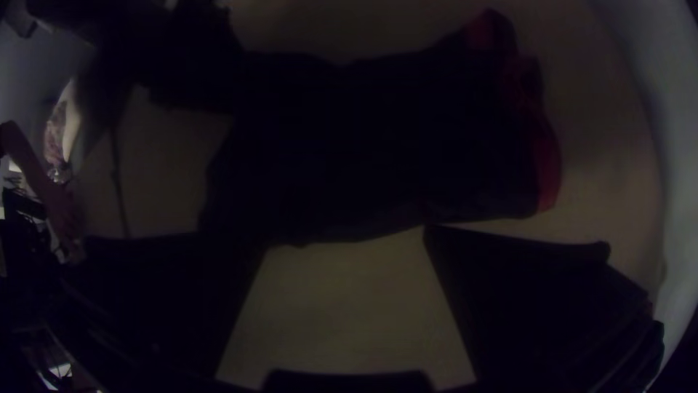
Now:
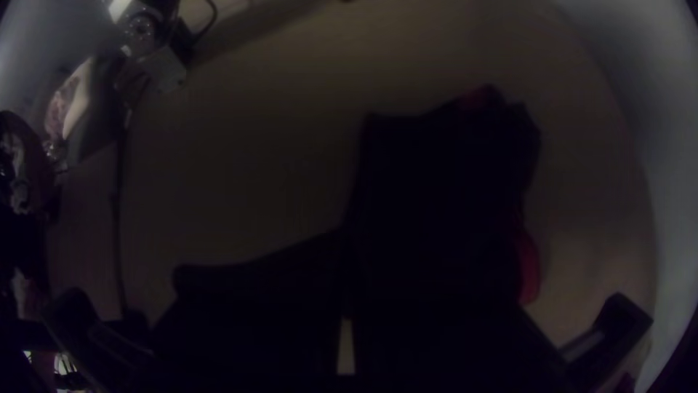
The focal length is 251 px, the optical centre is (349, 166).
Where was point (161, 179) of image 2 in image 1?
[149, 142]
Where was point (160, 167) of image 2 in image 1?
[146, 133]
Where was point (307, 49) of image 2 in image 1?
out of view
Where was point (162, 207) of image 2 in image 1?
[153, 164]
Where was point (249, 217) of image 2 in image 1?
[218, 146]
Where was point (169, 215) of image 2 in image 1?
[159, 168]
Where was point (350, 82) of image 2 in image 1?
[288, 15]
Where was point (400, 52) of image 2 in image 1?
out of view
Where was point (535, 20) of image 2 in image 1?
out of view
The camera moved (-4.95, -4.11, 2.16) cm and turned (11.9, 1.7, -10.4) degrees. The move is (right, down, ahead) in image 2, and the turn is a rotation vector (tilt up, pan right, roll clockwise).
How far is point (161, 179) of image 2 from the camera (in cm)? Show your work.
Match in image 1: (149, 142)
Lens distortion: too large to triangulate
Depth by eye ≈ 21.5 cm
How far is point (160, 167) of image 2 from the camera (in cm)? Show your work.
Match in image 1: (146, 133)
Lens distortion: too large to triangulate
Depth by eye ≈ 22.0 cm
